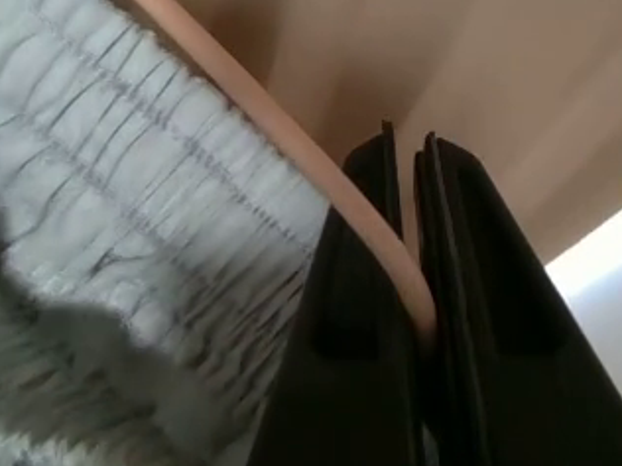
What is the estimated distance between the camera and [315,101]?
2.736ft

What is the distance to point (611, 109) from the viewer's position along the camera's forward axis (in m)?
0.78

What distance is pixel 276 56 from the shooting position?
2.441 ft

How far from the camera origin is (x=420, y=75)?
0.78 metres

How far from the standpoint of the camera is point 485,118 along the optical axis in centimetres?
85.9

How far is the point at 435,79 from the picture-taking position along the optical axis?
782 millimetres
